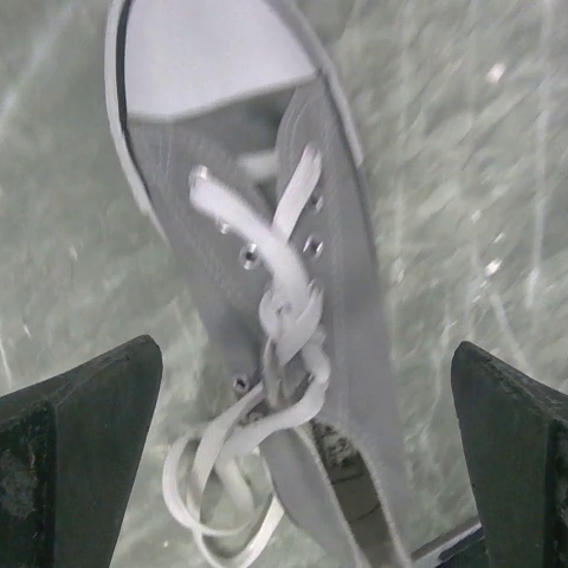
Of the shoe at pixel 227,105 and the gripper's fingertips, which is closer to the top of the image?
The shoe at pixel 227,105 is nearer the top of the image than the gripper's fingertips.
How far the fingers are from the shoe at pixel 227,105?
Straight-line range from the fingertips to the shoe at pixel 227,105: 9.1 cm.
